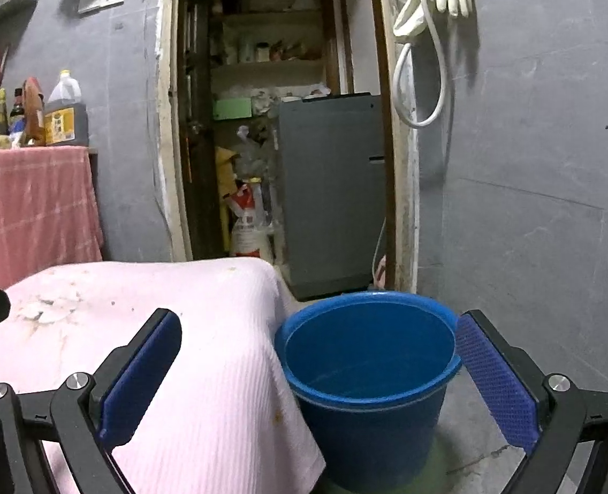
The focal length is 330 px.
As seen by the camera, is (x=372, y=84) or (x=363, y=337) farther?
(x=372, y=84)

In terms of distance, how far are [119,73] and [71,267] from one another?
2.058ft

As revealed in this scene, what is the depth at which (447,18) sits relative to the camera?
0.731 meters

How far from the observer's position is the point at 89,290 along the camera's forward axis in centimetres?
43.0

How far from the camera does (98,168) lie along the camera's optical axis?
83.3cm

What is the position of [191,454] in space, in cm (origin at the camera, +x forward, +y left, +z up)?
(18.7, 7.8, -14.6)

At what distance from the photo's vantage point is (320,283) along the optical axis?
4.774ft

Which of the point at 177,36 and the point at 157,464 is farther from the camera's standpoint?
the point at 177,36

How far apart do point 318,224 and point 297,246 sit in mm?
128

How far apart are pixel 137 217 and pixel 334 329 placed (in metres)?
0.683

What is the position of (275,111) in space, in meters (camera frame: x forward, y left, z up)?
(1.252, 0.119, 0.548)

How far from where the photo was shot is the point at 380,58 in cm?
95.5

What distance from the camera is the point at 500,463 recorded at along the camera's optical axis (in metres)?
0.470

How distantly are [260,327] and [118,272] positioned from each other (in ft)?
1.038

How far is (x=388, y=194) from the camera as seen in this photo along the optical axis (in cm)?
108.7

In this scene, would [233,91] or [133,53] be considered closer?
[133,53]

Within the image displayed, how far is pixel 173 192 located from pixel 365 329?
665mm

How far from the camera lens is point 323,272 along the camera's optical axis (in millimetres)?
1439

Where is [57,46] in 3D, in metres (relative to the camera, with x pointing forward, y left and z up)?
(0.686, 0.814, 0.616)

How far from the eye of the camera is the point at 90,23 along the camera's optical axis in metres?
0.688

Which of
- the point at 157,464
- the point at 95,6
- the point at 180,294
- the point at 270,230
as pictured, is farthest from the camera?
the point at 270,230

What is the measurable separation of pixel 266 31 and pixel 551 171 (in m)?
2.060

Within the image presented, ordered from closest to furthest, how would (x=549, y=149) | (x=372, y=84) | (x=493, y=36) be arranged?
(x=549, y=149) < (x=493, y=36) < (x=372, y=84)
